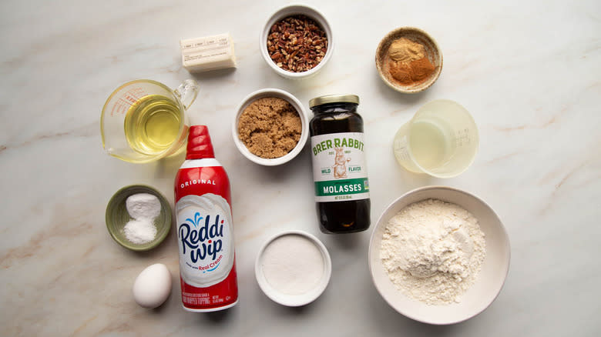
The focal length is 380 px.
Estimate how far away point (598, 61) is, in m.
0.485
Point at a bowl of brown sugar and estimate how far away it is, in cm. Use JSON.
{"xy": [270, 127], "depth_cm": 43.4}
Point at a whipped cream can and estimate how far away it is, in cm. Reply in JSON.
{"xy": [204, 228], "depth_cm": 40.9}
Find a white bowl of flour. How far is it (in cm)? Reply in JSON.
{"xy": [438, 255], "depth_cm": 39.0}
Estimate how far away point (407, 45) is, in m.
0.456
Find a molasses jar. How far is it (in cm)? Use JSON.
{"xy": [340, 164], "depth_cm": 40.9}
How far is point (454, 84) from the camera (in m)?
0.478
